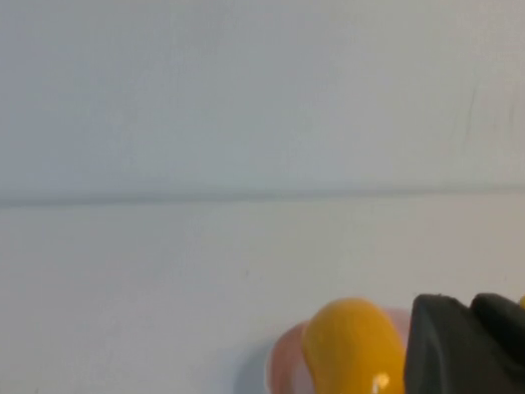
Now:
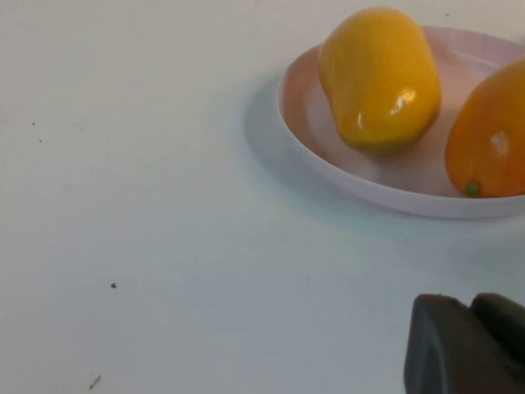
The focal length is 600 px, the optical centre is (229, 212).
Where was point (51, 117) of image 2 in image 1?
[56, 385]
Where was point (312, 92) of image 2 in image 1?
[297, 367]
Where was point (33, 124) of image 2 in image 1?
[38, 392]
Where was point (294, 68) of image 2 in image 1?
[280, 344]
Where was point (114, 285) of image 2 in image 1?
out of view
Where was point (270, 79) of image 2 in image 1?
[259, 351]
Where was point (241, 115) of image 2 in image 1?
[233, 386]
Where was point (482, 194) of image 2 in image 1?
out of view
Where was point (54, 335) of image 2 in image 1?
out of view
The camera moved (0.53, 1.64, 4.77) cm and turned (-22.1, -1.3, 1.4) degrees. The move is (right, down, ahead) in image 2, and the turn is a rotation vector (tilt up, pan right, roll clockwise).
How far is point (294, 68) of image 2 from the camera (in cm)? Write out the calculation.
Match in image 1: (280, 344)
Lens distortion: small
Without the rotation = (280, 344) rotated by (22.1, 1.3, -1.4) degrees = (294, 108)
Parallax in y = 108 - 68 = 40 px
Pixels from centre = 108 - 212 = -104 px
Depth = (focal length * move down - pixels from centre * move ahead) / parallax = (600 * 1.64 - (-104) * 4.77) / 40 = (984 - (-496.08)) / 40 = 1480.08 / 40 = 37.0 cm
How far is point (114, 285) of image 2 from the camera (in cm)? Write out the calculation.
Match in image 1: out of view, so can't triangulate
Depth by eye: about 28.4 cm
